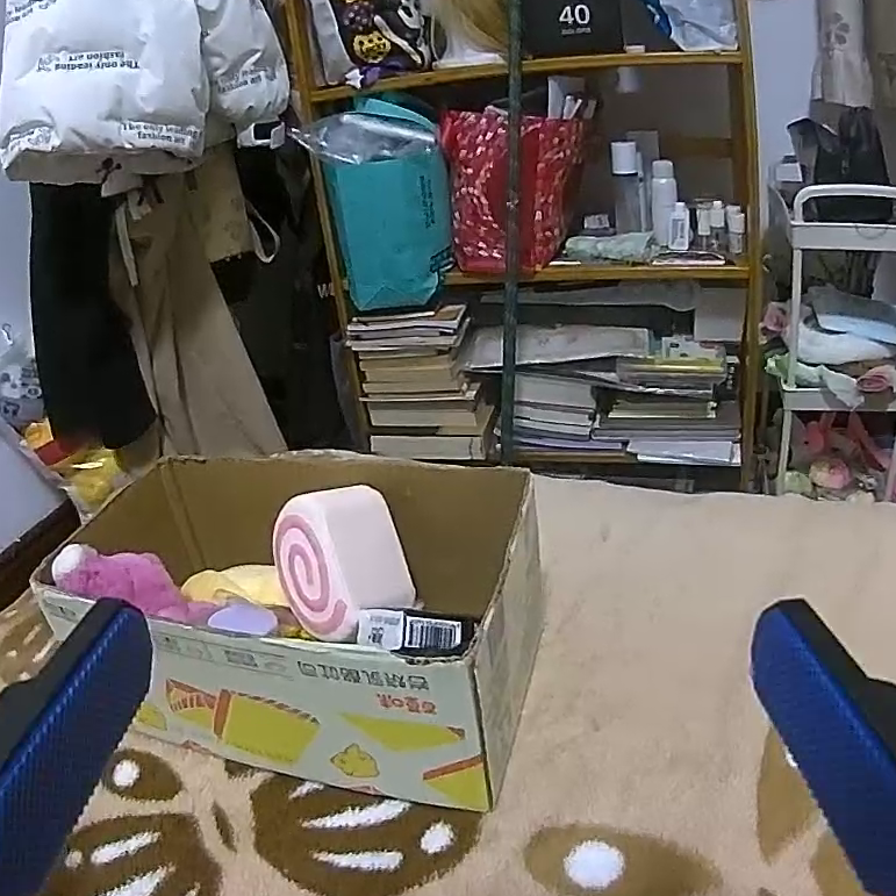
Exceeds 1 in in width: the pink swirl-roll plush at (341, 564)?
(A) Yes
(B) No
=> A
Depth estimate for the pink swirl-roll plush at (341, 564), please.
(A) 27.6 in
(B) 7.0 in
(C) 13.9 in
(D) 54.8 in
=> C
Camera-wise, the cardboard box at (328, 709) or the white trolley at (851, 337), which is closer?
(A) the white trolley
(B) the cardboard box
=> B
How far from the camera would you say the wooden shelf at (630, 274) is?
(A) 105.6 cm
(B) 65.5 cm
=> A
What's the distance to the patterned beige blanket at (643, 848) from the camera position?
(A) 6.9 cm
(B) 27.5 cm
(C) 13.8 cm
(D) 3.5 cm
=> B
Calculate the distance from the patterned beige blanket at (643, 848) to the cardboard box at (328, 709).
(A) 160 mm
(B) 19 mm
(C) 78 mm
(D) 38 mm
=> A
